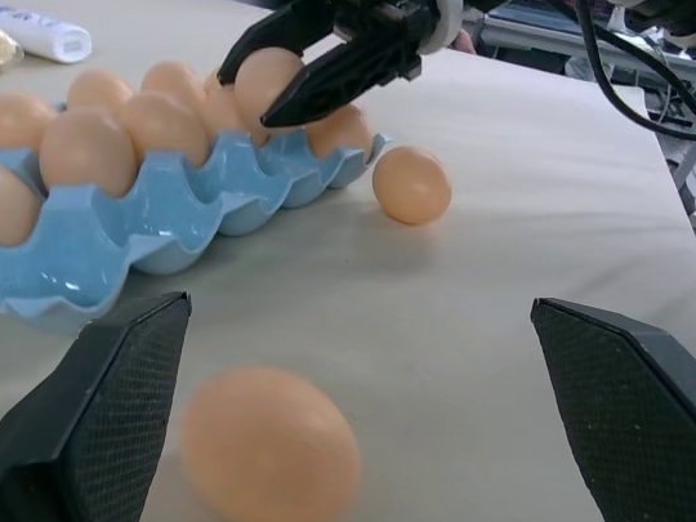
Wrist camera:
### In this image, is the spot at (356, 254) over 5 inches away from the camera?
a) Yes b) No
a) Yes

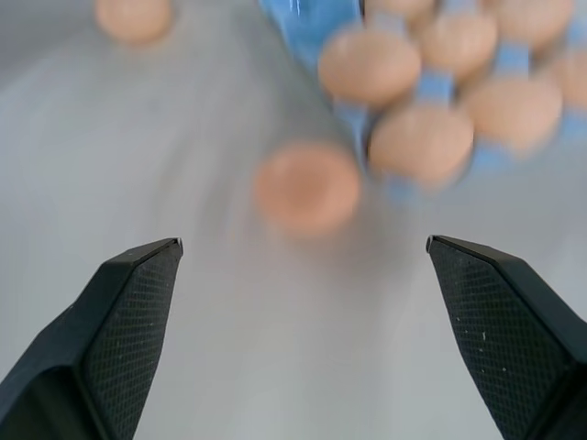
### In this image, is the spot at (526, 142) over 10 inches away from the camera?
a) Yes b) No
b) No

